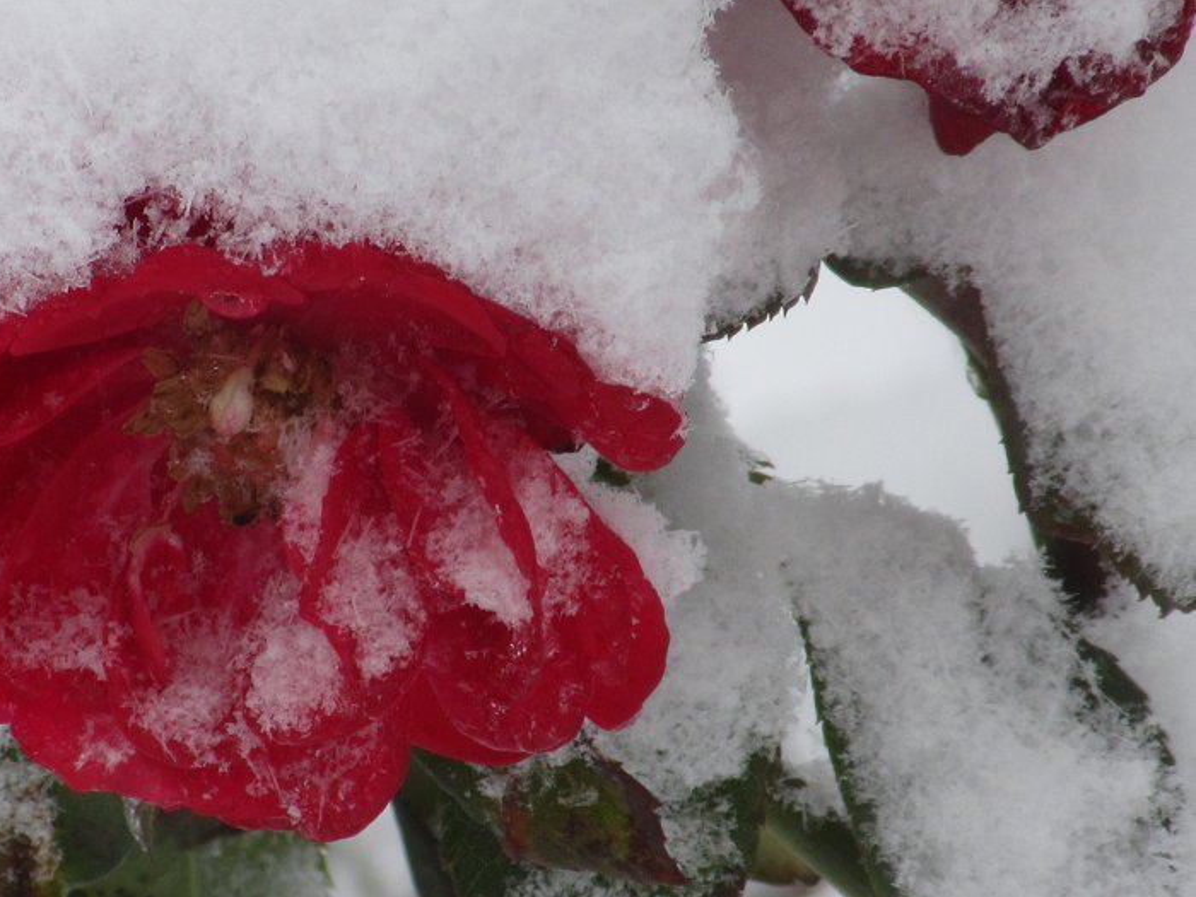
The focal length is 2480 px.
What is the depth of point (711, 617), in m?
0.226
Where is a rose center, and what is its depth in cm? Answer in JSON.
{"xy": [234, 410], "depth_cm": 19.1}
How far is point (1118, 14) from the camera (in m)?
0.188
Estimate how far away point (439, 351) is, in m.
0.188
